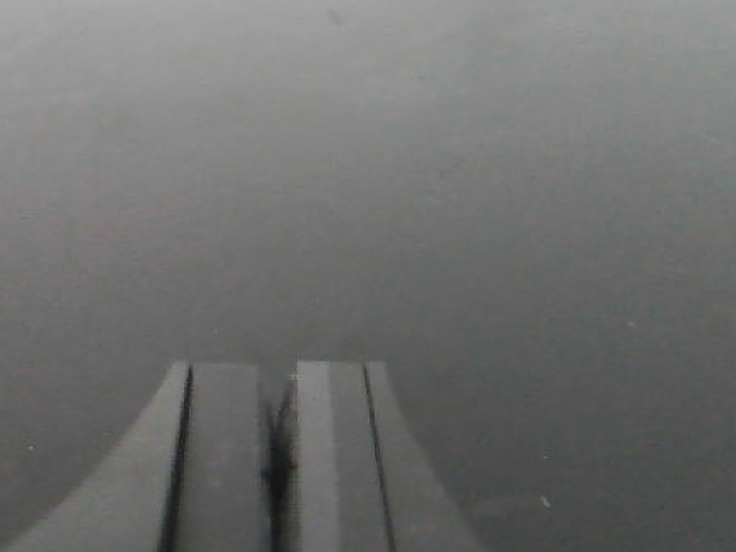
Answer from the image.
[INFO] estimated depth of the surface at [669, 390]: 29.8cm
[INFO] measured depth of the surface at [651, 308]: 33.2cm
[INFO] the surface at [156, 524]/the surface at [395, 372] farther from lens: the surface at [395, 372]
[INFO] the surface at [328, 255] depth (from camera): 36.1cm
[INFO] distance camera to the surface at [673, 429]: 28.5cm
